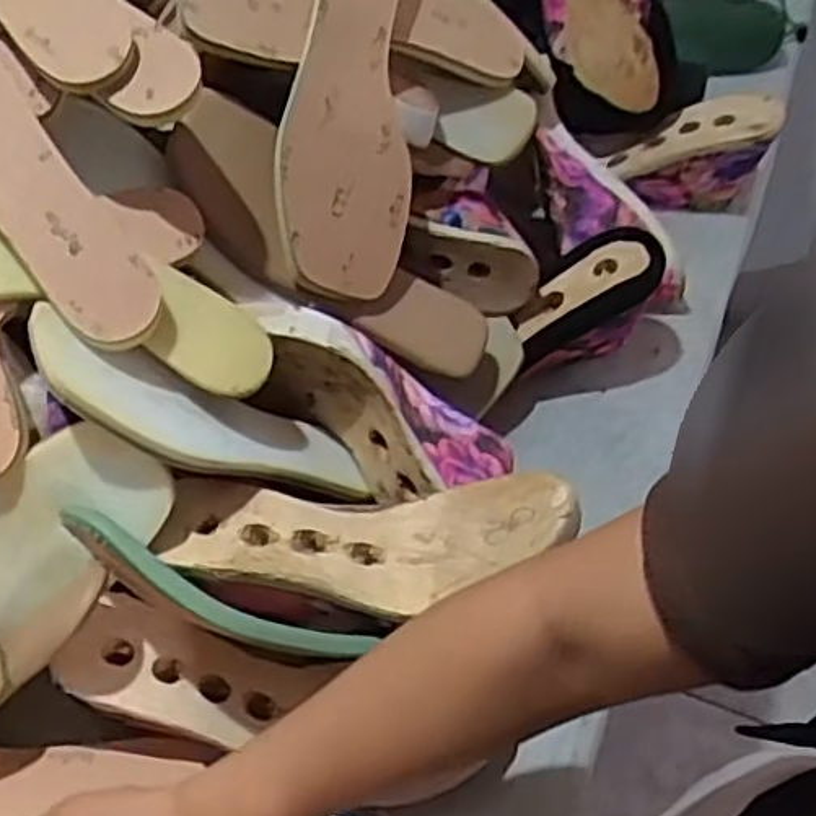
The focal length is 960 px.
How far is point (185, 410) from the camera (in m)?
0.537
